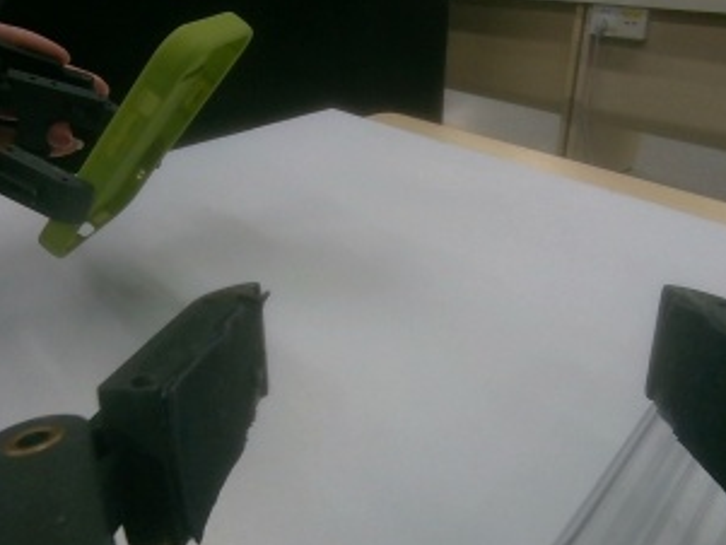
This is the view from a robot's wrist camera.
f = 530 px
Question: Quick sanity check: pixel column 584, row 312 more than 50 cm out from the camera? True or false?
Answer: false

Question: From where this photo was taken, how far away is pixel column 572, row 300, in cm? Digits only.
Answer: 31.9

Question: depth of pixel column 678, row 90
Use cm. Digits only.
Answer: 143.9

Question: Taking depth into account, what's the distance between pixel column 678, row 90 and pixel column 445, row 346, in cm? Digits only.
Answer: 155.0

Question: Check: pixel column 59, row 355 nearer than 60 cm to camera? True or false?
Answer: true

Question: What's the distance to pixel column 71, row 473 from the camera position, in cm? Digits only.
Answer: 5.6

